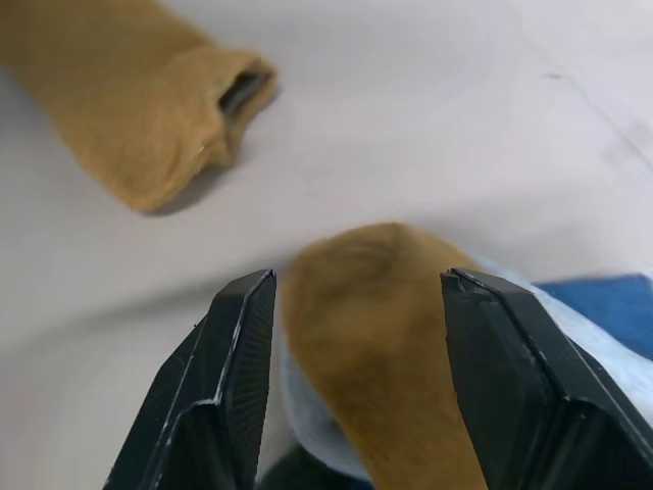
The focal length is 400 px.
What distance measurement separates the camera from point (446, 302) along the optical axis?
0.093 meters

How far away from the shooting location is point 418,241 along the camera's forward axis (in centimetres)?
13.0

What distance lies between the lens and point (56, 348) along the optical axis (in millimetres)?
119

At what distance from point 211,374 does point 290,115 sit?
0.489 feet

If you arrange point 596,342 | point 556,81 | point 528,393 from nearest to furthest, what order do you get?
point 528,393, point 596,342, point 556,81

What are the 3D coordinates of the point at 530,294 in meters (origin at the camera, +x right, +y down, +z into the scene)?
(0.040, 0.010, 0.077)

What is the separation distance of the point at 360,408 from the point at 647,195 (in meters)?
0.227

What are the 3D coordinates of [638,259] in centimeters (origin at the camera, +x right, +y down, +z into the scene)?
(15.5, 0.7, 19.4)

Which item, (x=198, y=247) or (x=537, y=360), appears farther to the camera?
(x=198, y=247)

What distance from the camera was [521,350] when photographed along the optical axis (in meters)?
0.065

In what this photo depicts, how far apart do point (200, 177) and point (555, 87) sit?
0.768 feet

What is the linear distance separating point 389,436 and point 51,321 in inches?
4.18

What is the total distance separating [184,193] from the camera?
6.11 inches

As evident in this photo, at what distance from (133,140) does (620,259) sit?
0.736ft

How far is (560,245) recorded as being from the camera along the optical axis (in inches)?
7.37

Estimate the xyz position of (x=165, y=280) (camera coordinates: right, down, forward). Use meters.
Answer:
(-0.053, 0.012, 0.138)

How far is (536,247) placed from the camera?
0.183 meters

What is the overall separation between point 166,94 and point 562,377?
0.160 metres

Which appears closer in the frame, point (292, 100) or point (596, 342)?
point (596, 342)

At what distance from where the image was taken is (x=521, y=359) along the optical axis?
6.4cm

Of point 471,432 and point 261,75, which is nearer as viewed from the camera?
point 471,432

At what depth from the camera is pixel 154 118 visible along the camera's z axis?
155 millimetres

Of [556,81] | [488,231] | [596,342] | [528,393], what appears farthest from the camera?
[556,81]
